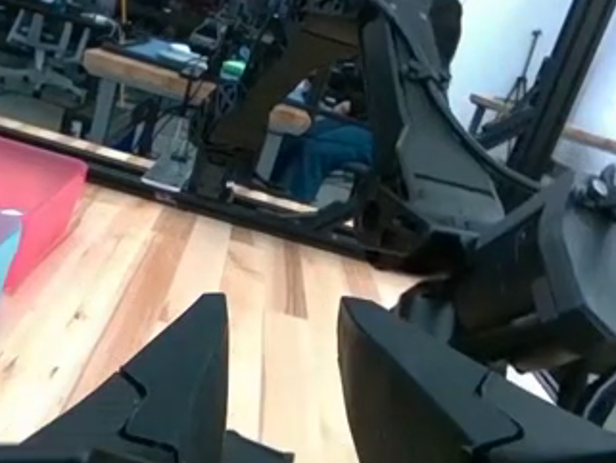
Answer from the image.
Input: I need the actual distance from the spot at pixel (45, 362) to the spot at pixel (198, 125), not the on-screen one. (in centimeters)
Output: 43.0 centimeters.
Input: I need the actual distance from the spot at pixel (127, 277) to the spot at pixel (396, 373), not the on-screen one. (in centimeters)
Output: 49.0 centimeters.
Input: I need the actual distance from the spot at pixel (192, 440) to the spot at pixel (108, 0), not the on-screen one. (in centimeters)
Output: 409.0 centimeters.
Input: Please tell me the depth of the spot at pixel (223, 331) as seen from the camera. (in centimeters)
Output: 9.2 centimeters.
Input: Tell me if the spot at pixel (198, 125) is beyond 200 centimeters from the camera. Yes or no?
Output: No.
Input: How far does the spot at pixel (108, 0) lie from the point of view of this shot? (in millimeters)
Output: 3687 millimeters.
